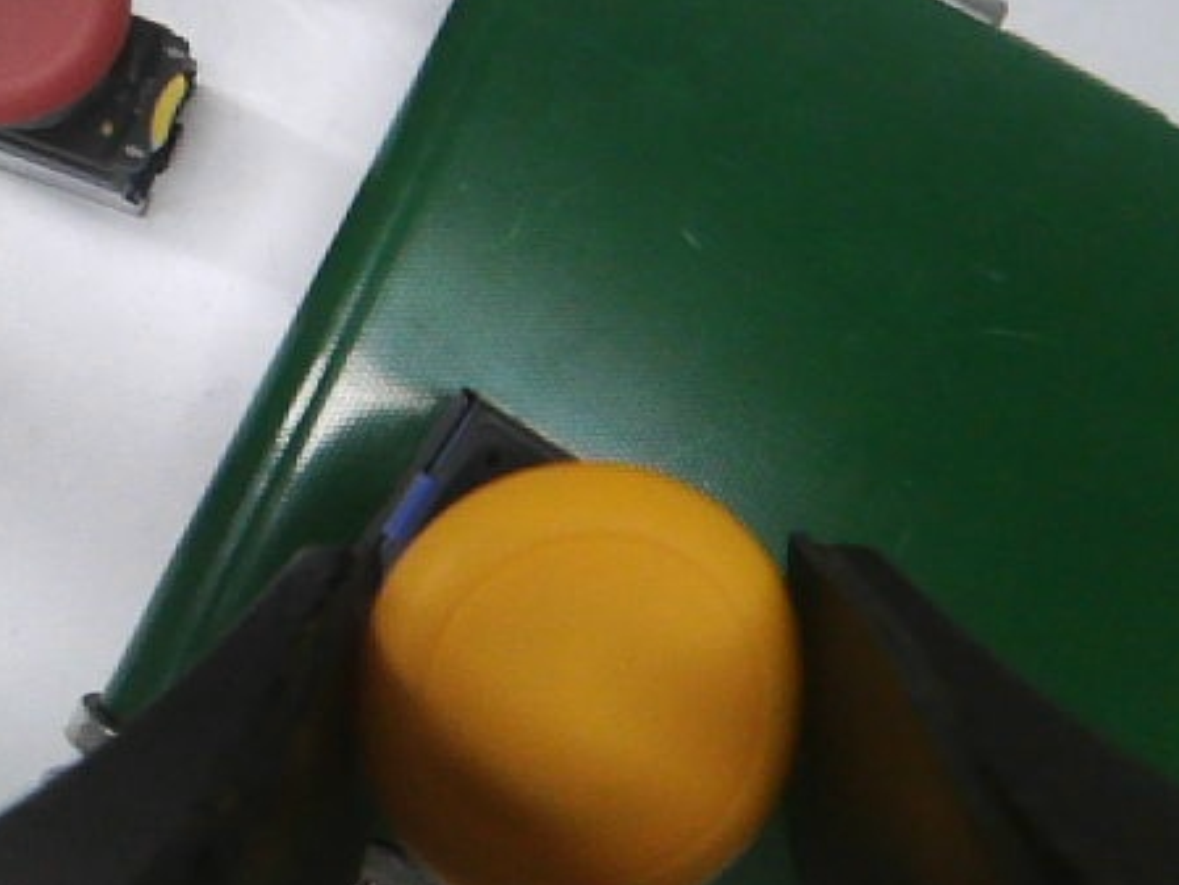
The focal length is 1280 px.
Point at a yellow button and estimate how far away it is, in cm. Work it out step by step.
Pixel: (584, 678)
Opposite edges: (363, 693), (799, 693)
Size in pixels = 799 − 363 = 436 px
Actual size ≈ 3.8 cm
Distance from the camera = focal length × actual size / size in pixels = 1280 × 3.8 / 436 = 11.2 cm
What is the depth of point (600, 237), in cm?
19.3
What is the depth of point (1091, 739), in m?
0.09
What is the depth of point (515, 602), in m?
0.11
